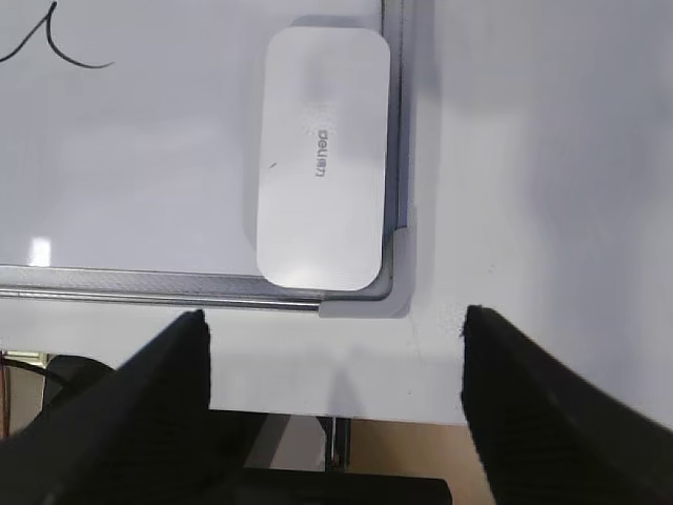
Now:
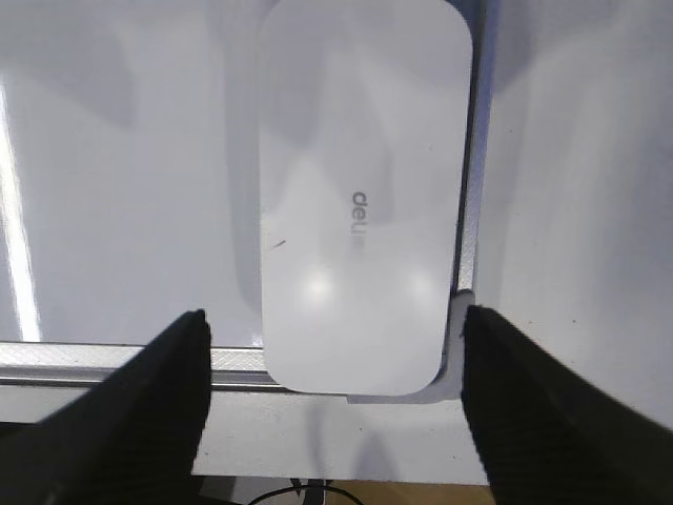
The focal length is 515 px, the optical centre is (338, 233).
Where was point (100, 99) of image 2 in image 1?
[168, 103]
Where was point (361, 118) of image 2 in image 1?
[325, 89]
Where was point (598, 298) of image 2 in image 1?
[507, 247]
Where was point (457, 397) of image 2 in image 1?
[402, 313]
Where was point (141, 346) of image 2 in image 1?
[169, 275]
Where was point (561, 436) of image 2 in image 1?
on the gripper
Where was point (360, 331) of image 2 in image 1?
[324, 232]
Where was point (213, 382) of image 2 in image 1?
[219, 300]
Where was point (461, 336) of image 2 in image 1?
[402, 262]
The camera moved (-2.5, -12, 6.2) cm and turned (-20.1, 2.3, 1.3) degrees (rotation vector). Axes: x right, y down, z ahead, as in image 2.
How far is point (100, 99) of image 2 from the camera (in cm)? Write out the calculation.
Same point in image 1: (168, 103)
Lens distortion: small
Without the rotation = (168, 103) rotated by (20.1, -2.3, -1.3) degrees = (107, -117)
Parallax in y = -117 − 99 = -216 px
Pixels from centre = -117 − 233 = -350 px
Depth = (focal length × move down − pixels from centre × move ahead) ÷ parallax = (515 × (-12) − (-350) × 6.2) ÷ (-216) = (-6180 − (-2170)) ÷ (-216) = -4010 ÷ (-216) = 18.6 cm
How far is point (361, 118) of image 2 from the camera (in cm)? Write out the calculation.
Same point in image 1: (325, 89)
Lens distortion: small
Without the rotation = (325, 89) rotated by (20.1, -2.3, -1.3) degrees = (293, -137)
Parallax in y = -137 − 118 = -255 px
Pixels from centre = -137 − 233 = -370 px
Depth = (focal length × move down − pixels from centre × move ahead) ÷ parallax = (515 × (-12) − (-370) × 6.2) ÷ (-255) = (-6180 − (-2294)) ÷ (-255) = -3886 ÷ (-255) = 15.2 cm
